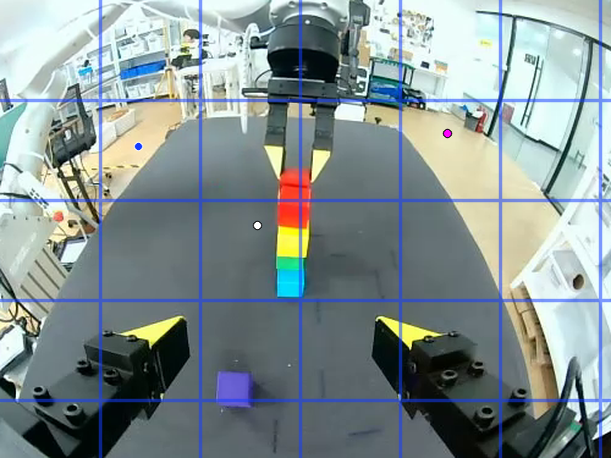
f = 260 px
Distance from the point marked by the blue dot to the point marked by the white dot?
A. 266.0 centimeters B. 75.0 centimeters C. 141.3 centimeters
A
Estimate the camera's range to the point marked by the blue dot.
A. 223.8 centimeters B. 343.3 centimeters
A
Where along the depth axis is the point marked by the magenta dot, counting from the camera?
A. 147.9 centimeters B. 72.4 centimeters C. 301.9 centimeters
C
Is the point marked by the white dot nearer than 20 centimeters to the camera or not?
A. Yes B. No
B
